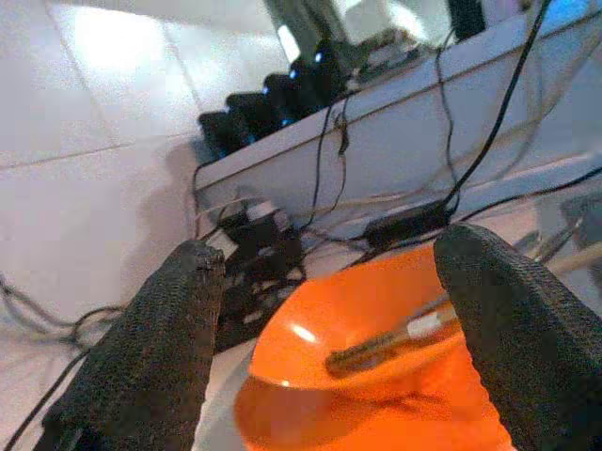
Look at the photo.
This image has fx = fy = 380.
Which is nearer in depth, pixel (314, 61) or the point located at (414, 331)?
Answer: The point located at (414, 331) is closer.
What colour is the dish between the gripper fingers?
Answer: Bright orange
I need to know which of pixel (514, 426) and the point located at (281, 423) is farther from the camera.
Answer: The point located at (281, 423), it's more distant.
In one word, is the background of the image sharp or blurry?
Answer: Blurry
From where the camera stands, is pixel (582, 284) or pixel (514, 38) closer?
Answer: Pixel (582, 284) is closer.
Looking at this photo, is pixel (312, 423) or pixel (412, 116) farther from where the picture was taken?
Answer: Pixel (412, 116) lies farther out.
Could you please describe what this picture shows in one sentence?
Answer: Two dark, textured gripper fingers are positioned around a brightly coloured dish holding a long, slender utensil, with cables and dark electrical items against a pale wall behind.
